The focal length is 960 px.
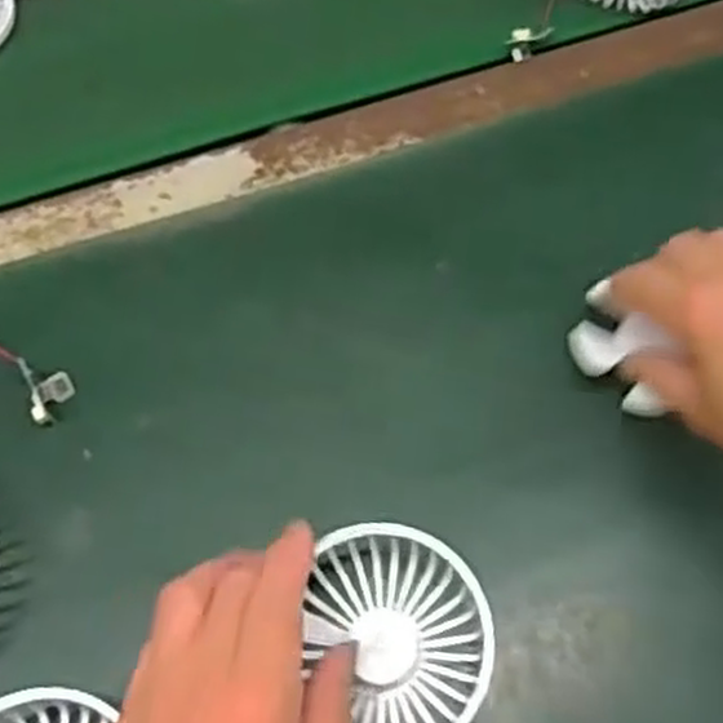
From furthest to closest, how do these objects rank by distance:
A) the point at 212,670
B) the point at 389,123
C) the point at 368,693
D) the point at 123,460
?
the point at 389,123, the point at 123,460, the point at 368,693, the point at 212,670

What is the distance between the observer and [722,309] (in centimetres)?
38.1

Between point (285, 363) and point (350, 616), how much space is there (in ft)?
0.41

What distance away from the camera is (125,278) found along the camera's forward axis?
489 mm

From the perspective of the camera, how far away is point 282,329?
0.48 m

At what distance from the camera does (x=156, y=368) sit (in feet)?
1.56

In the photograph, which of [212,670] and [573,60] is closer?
[212,670]

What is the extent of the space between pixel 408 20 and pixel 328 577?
13.50 inches

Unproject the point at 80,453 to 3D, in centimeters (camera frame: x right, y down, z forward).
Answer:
(-13.1, 4.2, 46.6)

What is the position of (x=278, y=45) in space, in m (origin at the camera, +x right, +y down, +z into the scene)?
(-0.052, -0.199, 0.588)

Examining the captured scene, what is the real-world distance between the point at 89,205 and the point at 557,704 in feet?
1.11

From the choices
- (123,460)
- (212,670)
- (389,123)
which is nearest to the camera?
(212,670)

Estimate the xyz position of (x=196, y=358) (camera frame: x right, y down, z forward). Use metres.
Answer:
(-0.080, -0.003, 0.477)

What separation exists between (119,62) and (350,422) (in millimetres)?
291

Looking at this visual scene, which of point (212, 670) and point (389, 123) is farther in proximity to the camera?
point (389, 123)

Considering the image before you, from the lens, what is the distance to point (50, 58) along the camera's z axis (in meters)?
0.60

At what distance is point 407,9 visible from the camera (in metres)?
0.58

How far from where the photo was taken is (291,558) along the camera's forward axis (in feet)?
1.27

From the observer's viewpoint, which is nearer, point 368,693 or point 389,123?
point 368,693

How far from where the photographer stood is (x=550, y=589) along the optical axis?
0.43 m

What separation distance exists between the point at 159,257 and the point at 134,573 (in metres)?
0.15

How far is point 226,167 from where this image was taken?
20.93 inches

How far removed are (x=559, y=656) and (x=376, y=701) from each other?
3.16 inches
